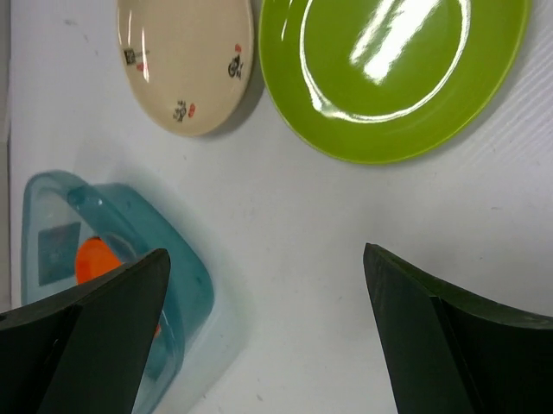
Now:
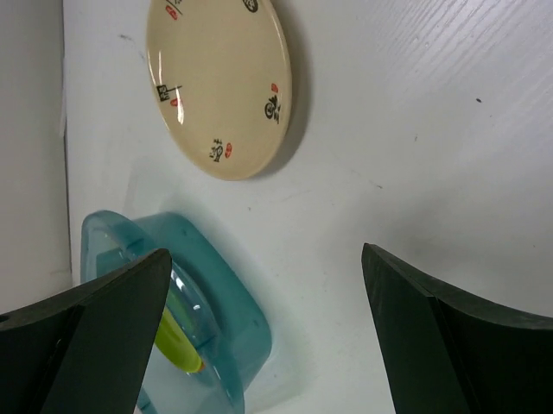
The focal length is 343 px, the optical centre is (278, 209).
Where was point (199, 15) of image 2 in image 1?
out of view
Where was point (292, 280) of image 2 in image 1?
[226, 218]
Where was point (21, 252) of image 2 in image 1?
out of view
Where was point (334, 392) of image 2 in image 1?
[274, 329]
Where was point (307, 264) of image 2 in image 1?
[236, 196]
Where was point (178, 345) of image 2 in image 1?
hidden
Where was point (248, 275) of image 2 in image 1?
[188, 229]
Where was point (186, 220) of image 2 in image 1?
[128, 191]
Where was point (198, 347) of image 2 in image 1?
hidden
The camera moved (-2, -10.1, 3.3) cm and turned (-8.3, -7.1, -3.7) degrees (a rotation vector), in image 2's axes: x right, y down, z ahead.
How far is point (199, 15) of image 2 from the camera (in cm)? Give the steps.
Match in image 1: out of view, so can't triangulate
Depth ≈ 23.9 cm
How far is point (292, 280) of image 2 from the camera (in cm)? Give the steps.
Match in image 1: (226, 218)
Lens distortion: small
Corrected for the turn = (226, 218) rotated by (8.3, 7.1, 3.7) degrees = (270, 166)
Parallax in y = 166 − 280 = -114 px
Pixels from centre = 166 − 209 = -43 px
Depth = (focal length × move down − pixels from centre × move ahead) / parallax = (343 × (-10.1) − (-43) × 3.3) / (-114) = (-3464.3 − (-141.9)) / (-114) = -3322.4 / (-114) = 29.1 cm
